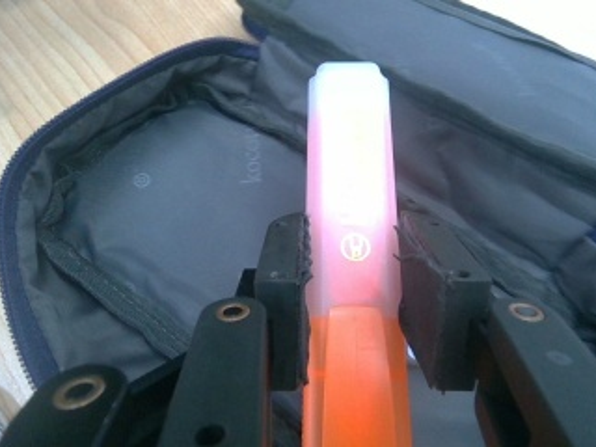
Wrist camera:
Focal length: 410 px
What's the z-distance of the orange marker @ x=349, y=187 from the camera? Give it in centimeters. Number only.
9.7
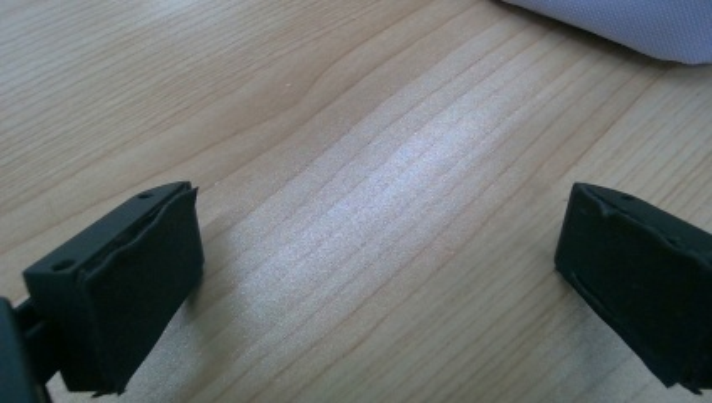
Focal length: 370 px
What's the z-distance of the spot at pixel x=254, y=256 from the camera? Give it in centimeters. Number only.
9.8
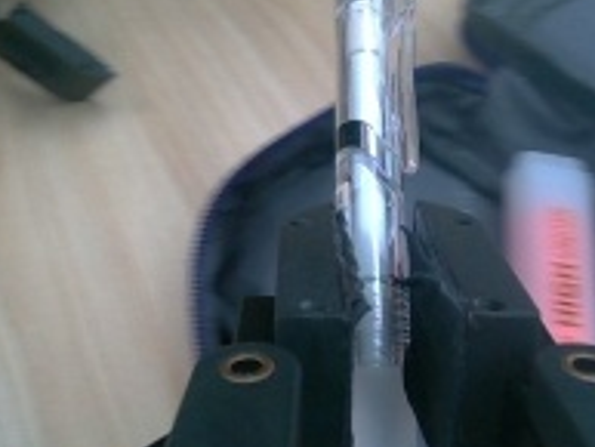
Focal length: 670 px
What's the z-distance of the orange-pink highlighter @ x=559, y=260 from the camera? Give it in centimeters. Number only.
18.5
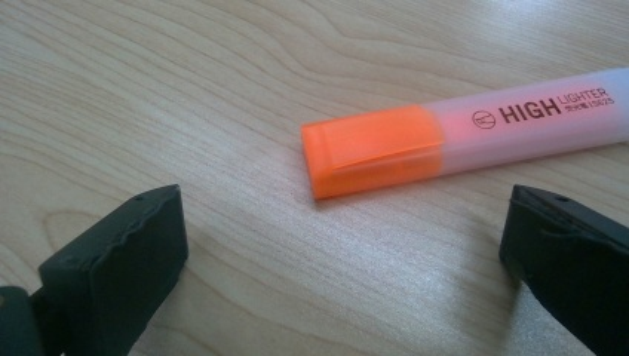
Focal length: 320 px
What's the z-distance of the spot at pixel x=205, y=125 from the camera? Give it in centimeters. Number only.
11.7
